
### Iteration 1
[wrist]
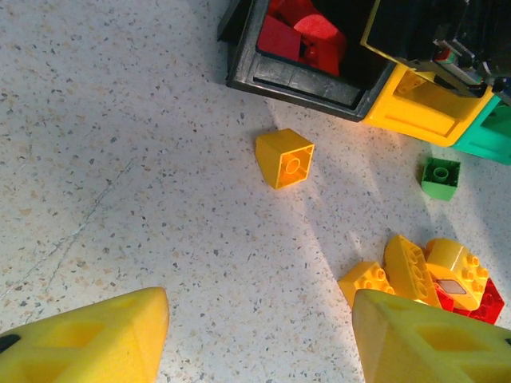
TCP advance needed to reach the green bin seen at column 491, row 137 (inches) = 9.5

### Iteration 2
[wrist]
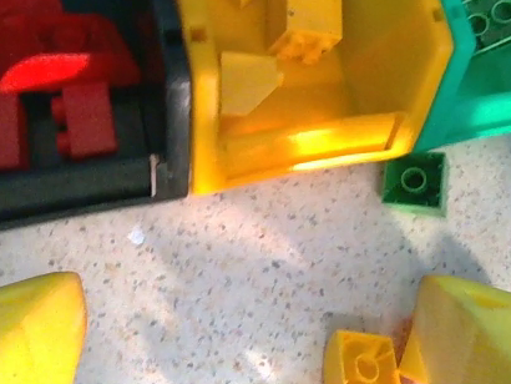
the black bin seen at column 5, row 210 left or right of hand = left

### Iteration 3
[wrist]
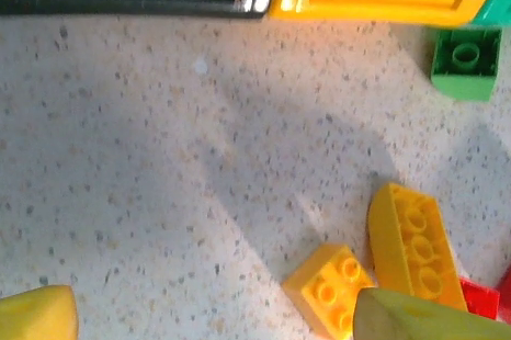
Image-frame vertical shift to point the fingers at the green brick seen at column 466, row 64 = up
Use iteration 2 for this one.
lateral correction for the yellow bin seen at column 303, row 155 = right
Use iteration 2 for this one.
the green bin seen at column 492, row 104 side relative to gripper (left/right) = right
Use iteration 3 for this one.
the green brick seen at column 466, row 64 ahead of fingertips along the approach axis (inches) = 6.5
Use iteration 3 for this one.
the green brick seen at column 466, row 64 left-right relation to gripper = right
